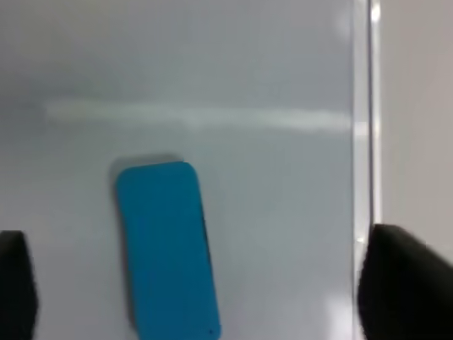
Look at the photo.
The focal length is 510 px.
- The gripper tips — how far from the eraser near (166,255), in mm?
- Estimated at 194 mm.
